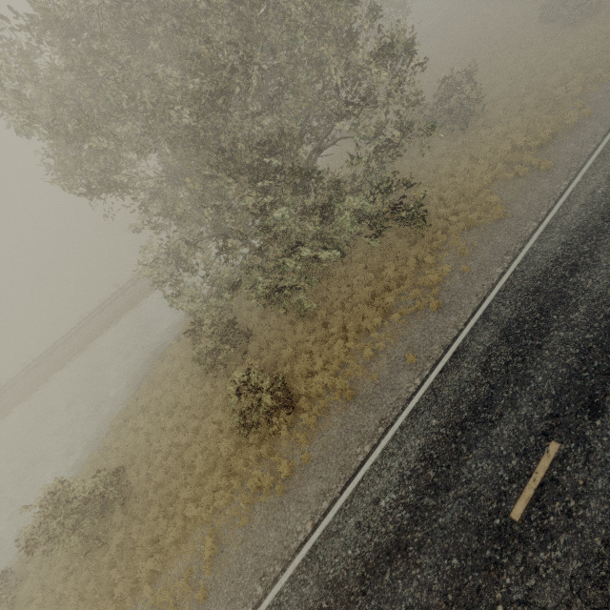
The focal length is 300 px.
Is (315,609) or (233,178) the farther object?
(233,178)

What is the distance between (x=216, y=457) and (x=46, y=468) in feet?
46.2

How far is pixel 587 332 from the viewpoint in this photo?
9.24 metres

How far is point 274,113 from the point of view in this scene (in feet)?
38.5

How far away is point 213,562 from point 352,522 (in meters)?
5.11

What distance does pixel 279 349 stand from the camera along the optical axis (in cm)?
1566

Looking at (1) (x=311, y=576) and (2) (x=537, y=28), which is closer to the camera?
(1) (x=311, y=576)

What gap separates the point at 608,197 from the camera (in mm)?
12102

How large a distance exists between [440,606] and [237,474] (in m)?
7.77

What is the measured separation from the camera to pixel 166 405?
16.5 m

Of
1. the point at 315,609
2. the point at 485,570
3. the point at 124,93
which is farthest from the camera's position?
the point at 124,93

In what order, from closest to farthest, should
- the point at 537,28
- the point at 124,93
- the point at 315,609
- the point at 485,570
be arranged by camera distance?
the point at 485,570
the point at 315,609
the point at 124,93
the point at 537,28

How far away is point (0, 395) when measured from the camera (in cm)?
2847

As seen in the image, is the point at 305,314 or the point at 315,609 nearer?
the point at 315,609

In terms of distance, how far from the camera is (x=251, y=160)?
10.4 meters

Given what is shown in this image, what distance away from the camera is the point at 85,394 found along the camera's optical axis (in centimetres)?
2303

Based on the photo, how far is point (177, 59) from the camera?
988cm

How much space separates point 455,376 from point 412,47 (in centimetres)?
1276

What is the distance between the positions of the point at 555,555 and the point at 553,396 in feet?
12.4

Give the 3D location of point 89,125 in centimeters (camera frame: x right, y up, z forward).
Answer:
(-627, 521, 885)

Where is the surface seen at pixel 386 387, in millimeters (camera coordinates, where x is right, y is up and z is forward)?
(3058, -3094, 11445)
